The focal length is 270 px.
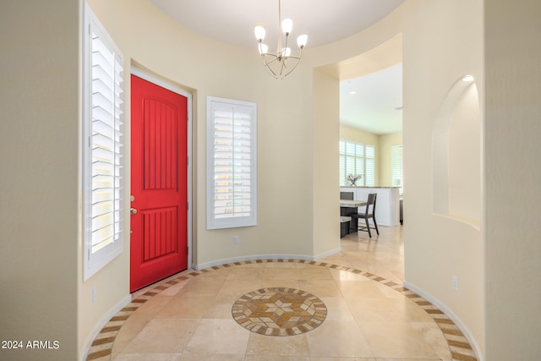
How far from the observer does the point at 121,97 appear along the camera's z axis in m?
2.48

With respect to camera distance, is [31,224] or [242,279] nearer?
[31,224]

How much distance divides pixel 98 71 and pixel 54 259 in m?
1.35

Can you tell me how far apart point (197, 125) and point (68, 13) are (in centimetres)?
191

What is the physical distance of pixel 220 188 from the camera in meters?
3.71

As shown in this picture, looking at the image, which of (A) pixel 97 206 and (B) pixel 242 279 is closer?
(A) pixel 97 206

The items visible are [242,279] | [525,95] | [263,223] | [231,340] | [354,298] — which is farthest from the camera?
[263,223]

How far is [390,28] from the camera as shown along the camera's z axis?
3.15 meters

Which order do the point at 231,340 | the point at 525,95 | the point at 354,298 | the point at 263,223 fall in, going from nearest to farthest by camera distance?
the point at 525,95, the point at 231,340, the point at 354,298, the point at 263,223

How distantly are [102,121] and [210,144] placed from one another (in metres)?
1.63

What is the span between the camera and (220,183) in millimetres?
3711

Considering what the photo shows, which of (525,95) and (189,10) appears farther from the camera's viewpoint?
(189,10)

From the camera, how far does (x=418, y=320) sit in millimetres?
2295

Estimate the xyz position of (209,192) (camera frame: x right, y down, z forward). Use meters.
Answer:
(-0.83, 0.16, 3.63)

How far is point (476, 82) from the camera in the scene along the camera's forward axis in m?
1.89

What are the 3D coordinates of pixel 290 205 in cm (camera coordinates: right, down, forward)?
(30, 37, 410)

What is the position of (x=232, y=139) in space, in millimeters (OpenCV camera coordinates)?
(-530, -583, 3795)

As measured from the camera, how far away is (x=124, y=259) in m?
2.59

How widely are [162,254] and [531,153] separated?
343 cm

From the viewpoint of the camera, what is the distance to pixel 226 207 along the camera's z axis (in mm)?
3770

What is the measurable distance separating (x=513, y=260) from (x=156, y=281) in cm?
326

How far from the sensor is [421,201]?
2785mm

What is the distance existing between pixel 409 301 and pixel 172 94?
3508 millimetres
